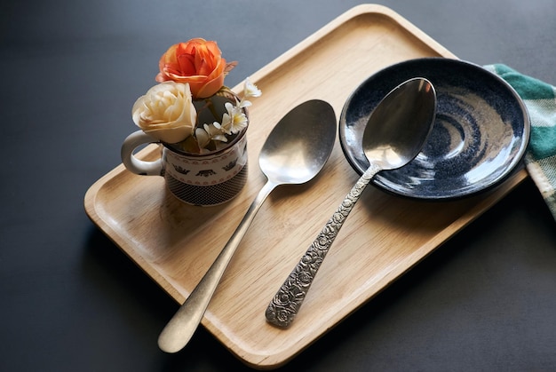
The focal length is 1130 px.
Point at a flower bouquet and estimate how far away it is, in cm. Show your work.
Pixel: (194, 99)
Edges: (177, 149), (214, 42)
Size in the image = sqrt((214 - 177)^2 + (149 - 42)^2) = 113 px
Actual size: about 6.9 cm
Depth = focal length * actual size / size in the image = 1130 * 6.9 / 113 = 69.0 cm
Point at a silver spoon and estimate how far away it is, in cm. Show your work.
Pixel: (279, 167)
Edges: (163, 350), (327, 103)
Size in the image = sqrt((327 - 163)^2 + (350 - 103)^2) = 296 px
Actual size: about 19.9 cm
Depth = focal length * actual size / size in the image = 1130 * 19.9 / 296 = 76.0 cm
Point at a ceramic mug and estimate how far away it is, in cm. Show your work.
Pixel: (193, 169)
Edges: (122, 157), (246, 178)
Size in the image = sqrt((246 - 122)^2 + (178 - 157)^2) = 126 px
Actual size: about 8.1 cm
Depth = focal length * actual size / size in the image = 1130 * 8.1 / 126 = 72.6 cm
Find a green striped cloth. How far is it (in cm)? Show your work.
Pixel: (540, 130)
Edges: (522, 75), (554, 218)
Size in the image = sqrt((554 - 522)^2 + (218 - 75)^2) = 147 px
Actual size: about 10.0 cm
Depth = focal length * actual size / size in the image = 1130 * 10.0 / 147 = 76.9 cm
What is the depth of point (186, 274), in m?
0.719
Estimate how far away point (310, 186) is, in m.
0.756
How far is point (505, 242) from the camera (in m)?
0.745
